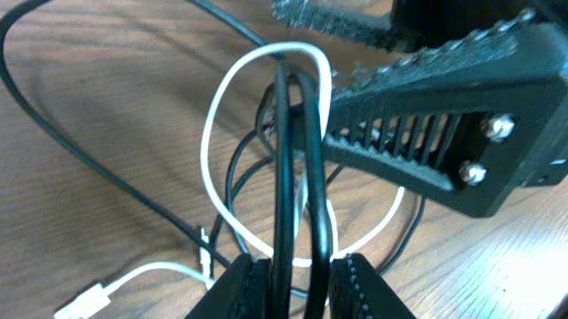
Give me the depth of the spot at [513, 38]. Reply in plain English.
The depth is 3.6 inches.
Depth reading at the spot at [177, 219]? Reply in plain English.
Estimated at 10.1 inches.
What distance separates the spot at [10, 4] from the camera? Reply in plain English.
Around 10.3 inches.
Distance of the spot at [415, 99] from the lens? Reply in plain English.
Depth: 3.8 inches.
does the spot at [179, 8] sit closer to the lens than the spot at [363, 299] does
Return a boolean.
false
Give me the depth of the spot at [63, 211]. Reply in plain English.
Somewhere near 9.1 inches.
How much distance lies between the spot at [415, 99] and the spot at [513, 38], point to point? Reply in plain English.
About 1.2 inches apart.
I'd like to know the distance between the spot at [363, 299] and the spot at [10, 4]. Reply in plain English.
It's about 12.5 inches.
